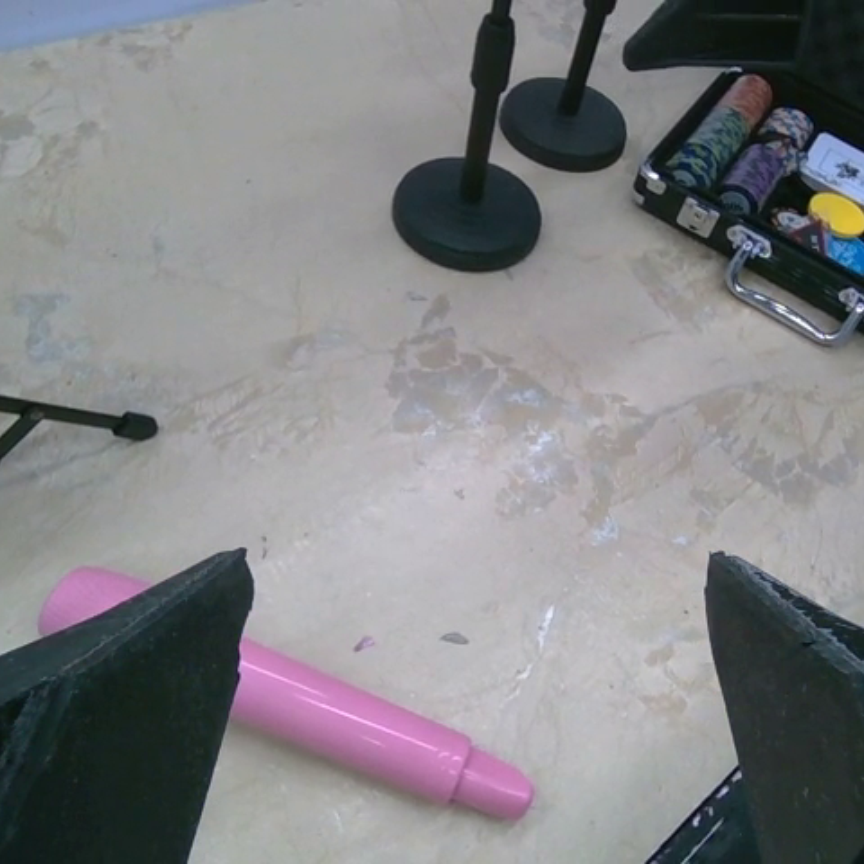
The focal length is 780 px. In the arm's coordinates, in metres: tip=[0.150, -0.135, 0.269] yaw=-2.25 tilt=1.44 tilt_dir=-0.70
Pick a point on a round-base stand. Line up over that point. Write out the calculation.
Round-base stand: pixel (472, 238)
Spot straight below the gripper: (399, 789)
Offset right in the image ~ 0.021 m
Offset up in the image ~ 0.361 m
Image right, in the arm's axes = (cos(yaw), sin(yaw)) = (cos(-2.25), sin(-2.25)) = (-0.628, -0.778)
Image up, in the arm's axes = (-sin(yaw), cos(yaw)) = (0.778, -0.628)
Move = offset right * image right + offset up * image up = 0.021 * (-0.628, -0.778) + 0.361 * (0.778, -0.628) = (0.268, -0.243) m
New position = tip + move = (0.150, -0.135) + (0.268, -0.243) = (0.418, -0.378) m
Distance to move = sqrt(0.268**2 + (-0.243)**2) = 0.362 m
Lined up before moving (within 0.02 m)? 0.362 >= 0.02, so no
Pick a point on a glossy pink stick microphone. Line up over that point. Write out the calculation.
Glossy pink stick microphone: pixel (292, 701)
Spot straight below the gripper: (399, 789)
Offset right in the image ~ -0.051 m
Offset up in the image ~ 0.033 m
Image right, in the arm's axes = (cos(yaw), sin(yaw)) = (cos(-2.25), sin(-2.25)) = (-0.628, -0.778)
Image up, in the arm's axes = (-sin(yaw), cos(yaw)) = (0.778, -0.628)
Move = offset right * image right + offset up * image up = -0.051 * (-0.628, -0.778) + 0.033 * (0.778, -0.628) = (0.058, 0.019) m
New position = tip + move = (0.150, -0.135) + (0.058, 0.019) = (0.208, -0.116) m
Distance to move = sqrt(0.058**2 + 0.019**2) = 0.061 m
Lined up before moving (within 0.02 m)? 0.061 >= 0.02, so no
